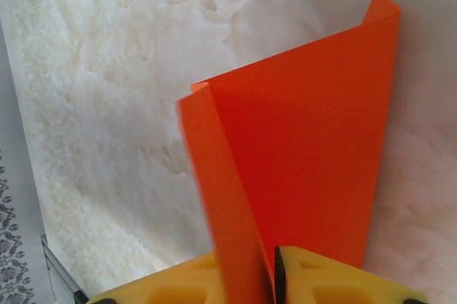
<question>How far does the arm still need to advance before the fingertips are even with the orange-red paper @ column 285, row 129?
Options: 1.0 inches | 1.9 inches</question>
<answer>1.9 inches</answer>
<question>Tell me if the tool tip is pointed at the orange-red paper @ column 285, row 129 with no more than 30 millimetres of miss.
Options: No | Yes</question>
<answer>Yes</answer>
